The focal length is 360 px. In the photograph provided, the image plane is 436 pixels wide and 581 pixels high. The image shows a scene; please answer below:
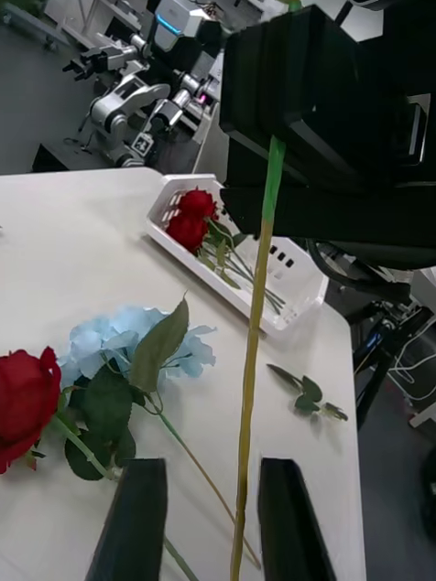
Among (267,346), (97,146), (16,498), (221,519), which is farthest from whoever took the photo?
(97,146)

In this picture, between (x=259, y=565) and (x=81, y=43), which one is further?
(x=81, y=43)

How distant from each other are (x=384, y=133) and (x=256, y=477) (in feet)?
1.34

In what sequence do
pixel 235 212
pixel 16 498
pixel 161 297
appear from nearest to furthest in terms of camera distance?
1. pixel 235 212
2. pixel 16 498
3. pixel 161 297

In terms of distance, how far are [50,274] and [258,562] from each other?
40.5 cm

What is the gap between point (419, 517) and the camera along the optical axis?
5.978 ft

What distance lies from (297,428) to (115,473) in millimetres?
292

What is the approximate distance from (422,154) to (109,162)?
97.50 inches

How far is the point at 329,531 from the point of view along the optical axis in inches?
16.42

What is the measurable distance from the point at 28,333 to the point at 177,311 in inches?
7.20

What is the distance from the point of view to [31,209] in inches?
21.79

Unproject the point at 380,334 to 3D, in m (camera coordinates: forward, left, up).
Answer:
(1.132, -0.512, -0.139)

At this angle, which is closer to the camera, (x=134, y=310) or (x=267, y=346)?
(x=134, y=310)

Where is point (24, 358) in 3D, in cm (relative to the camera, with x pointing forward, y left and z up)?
(28.5, 15.5, -5.4)

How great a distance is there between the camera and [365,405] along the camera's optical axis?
53.83 inches

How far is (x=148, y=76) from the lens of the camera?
2039 millimetres

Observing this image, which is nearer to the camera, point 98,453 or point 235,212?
point 235,212

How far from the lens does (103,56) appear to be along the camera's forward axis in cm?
187.4

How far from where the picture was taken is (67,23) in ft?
16.75

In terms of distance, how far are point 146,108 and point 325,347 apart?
1894mm

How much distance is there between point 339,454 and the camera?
538 mm

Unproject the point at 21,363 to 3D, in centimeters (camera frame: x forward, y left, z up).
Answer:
(27.8, 15.4, -5.7)

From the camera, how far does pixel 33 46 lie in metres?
4.30
